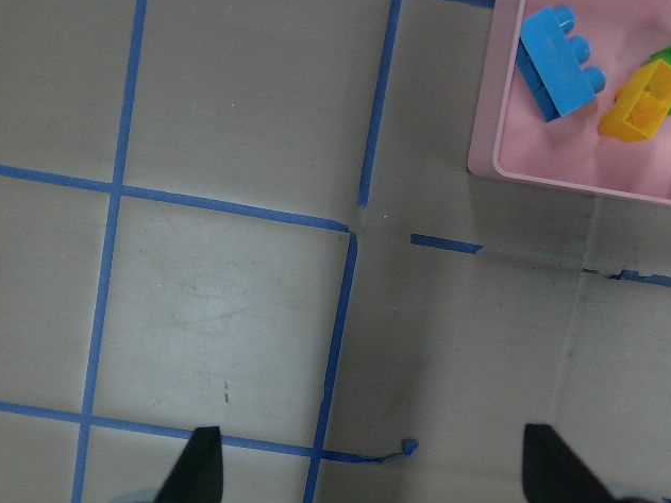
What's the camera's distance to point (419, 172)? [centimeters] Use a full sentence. From the lens, point (419, 172) is about 49.4 cm away.
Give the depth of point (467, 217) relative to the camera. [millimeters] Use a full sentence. Point (467, 217) is at a depth of 500 mm.
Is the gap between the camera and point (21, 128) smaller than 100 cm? Yes.
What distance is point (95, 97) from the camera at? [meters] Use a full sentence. The camera sees point (95, 97) at a depth of 0.477 m.
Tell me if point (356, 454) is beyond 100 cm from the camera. No.
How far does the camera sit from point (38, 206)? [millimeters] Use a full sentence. The z-distance from the camera to point (38, 206) is 485 mm.
